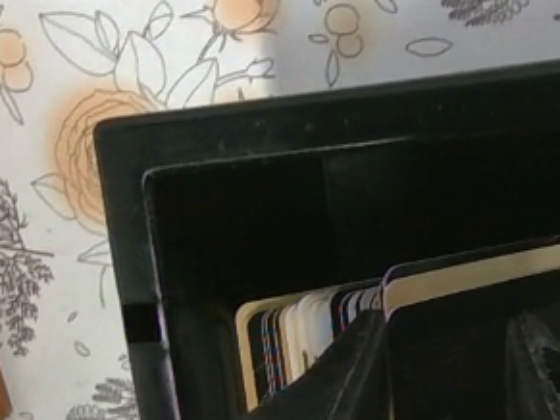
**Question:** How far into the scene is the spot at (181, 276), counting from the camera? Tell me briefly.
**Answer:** Roughly 0.149 metres from the viewpoint.

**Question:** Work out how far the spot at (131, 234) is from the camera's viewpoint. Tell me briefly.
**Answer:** Close to 0.145 metres.

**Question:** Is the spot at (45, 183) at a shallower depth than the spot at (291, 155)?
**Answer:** no

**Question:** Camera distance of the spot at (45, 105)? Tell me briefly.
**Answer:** Somewhere near 0.245 metres.

